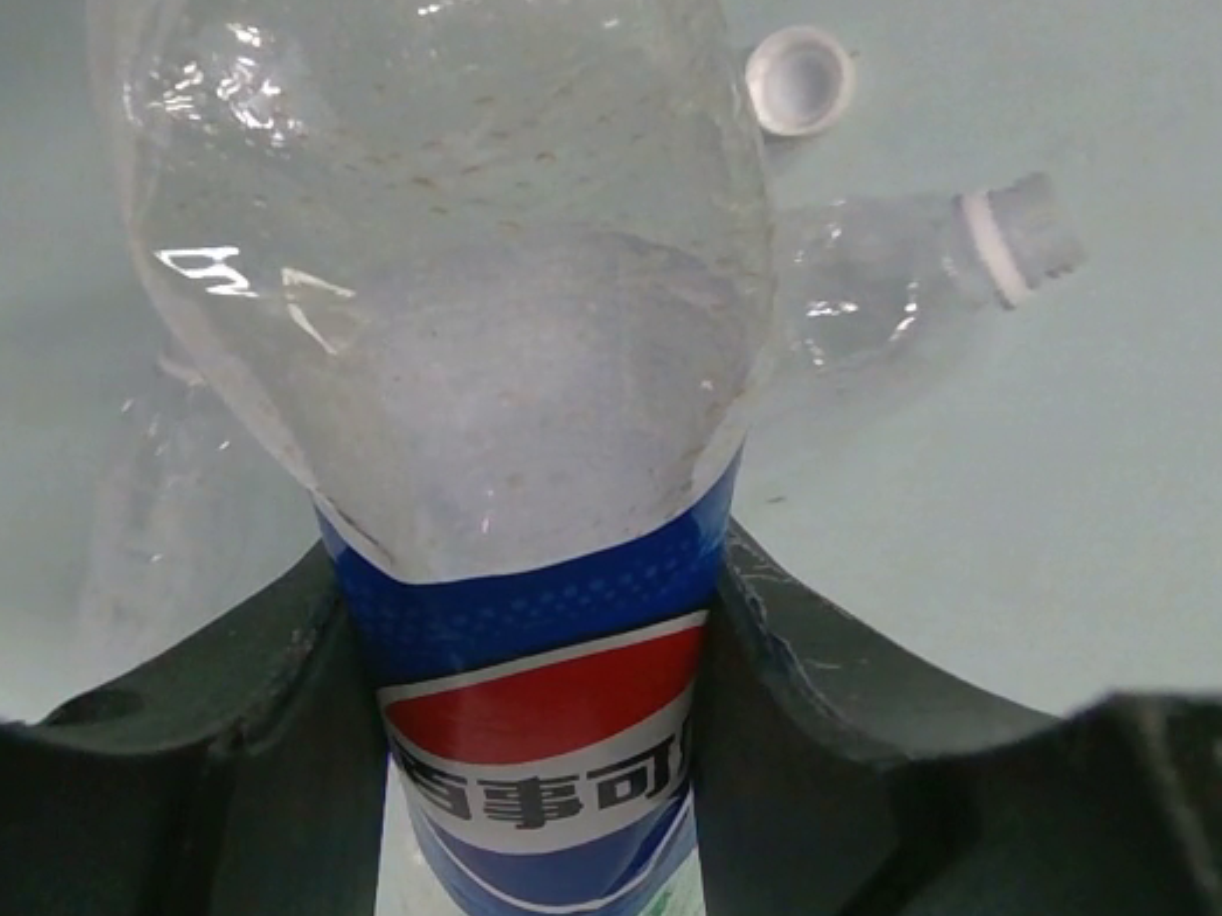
Looking at the picture, what's the actual width of the white cap at [802, 66]?
Answer: 3.0 cm
Along the viewing direction, how far away is the white cap at [802, 66]?
[A] 62.9 cm [B] 30.5 cm
Answer: [B]
